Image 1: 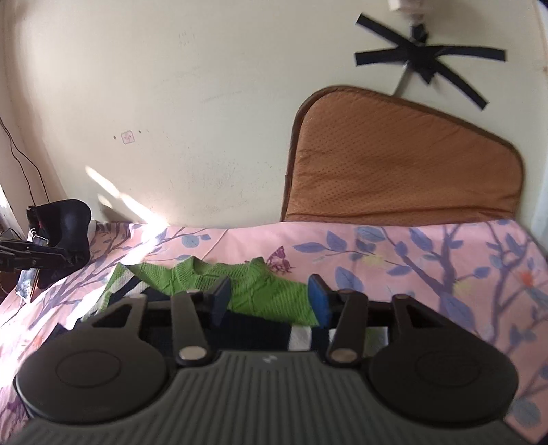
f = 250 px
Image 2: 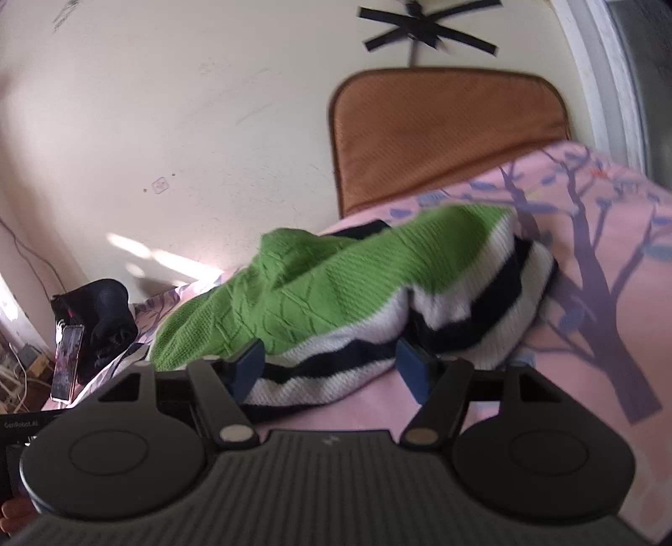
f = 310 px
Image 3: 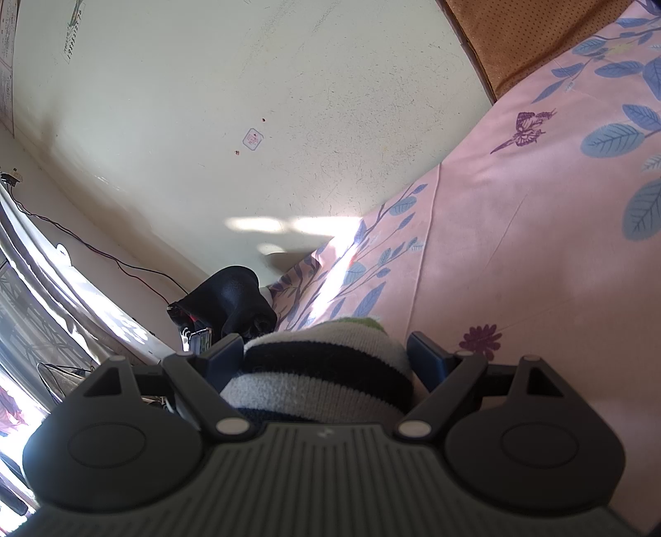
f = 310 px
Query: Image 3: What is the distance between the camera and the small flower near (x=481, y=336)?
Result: Around 135 mm.
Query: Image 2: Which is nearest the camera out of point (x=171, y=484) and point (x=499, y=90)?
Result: Point (x=171, y=484) is nearer.
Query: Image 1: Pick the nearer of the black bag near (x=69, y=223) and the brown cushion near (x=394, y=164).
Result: The brown cushion, it seems.
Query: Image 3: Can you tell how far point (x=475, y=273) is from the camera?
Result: Its depth is about 171 mm.
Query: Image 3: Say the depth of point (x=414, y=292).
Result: About 217 mm.
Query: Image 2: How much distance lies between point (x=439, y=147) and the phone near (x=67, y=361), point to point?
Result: 749 mm or so.
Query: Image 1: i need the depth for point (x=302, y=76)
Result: Its depth is about 291 mm.
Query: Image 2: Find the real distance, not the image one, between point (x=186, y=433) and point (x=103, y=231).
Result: Approximately 675 mm.
